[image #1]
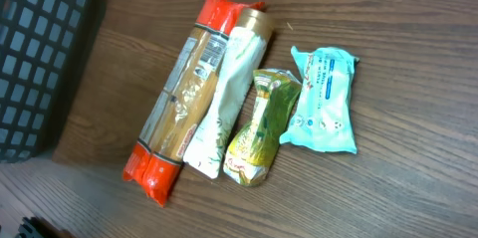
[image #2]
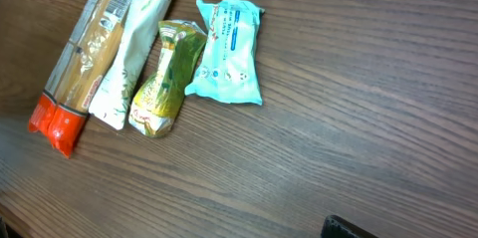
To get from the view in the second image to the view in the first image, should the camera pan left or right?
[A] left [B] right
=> A
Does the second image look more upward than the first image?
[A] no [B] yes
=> A
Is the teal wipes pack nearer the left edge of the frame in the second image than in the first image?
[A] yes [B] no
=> A
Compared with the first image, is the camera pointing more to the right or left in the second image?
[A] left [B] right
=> B
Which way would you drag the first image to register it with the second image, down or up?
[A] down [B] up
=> B
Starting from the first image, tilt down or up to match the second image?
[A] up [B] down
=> B
